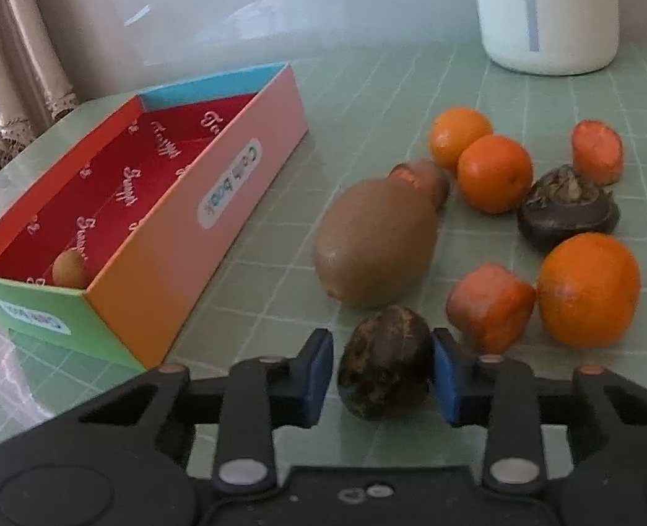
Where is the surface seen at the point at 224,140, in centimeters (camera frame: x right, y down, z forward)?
(-5.6, -6.6, 24.5)

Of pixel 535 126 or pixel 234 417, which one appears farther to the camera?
pixel 535 126

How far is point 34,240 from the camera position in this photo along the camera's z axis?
290 millimetres

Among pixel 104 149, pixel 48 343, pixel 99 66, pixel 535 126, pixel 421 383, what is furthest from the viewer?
pixel 99 66

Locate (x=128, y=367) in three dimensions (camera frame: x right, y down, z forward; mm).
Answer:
(-97, 52, 210)

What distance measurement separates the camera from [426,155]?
27.7 centimetres

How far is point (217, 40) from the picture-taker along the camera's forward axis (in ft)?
1.84

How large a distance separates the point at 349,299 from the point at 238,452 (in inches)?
4.83

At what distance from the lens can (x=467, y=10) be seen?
1.346ft

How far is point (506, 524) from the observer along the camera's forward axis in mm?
46

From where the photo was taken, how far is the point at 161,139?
40.2 cm

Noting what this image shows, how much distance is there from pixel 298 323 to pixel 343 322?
21mm

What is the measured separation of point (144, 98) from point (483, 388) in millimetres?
387

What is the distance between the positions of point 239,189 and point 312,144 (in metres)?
0.09

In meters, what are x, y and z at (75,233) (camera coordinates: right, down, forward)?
(-0.196, -0.020, 0.326)

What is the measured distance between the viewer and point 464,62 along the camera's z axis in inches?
14.89

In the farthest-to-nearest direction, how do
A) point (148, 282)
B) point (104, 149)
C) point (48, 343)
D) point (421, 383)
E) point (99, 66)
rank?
1. point (99, 66)
2. point (104, 149)
3. point (48, 343)
4. point (148, 282)
5. point (421, 383)

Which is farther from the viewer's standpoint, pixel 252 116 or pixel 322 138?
pixel 322 138

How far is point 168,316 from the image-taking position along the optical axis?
215 mm

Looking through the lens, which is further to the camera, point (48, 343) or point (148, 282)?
point (48, 343)

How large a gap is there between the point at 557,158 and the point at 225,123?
260 millimetres

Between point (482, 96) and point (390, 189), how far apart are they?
0.19 m

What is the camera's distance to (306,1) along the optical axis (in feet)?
1.57
